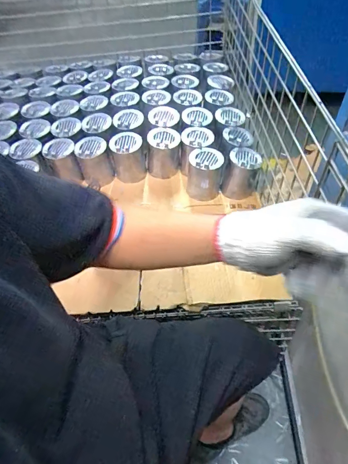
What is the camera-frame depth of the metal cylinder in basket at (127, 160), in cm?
99.8
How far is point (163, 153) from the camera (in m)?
0.965
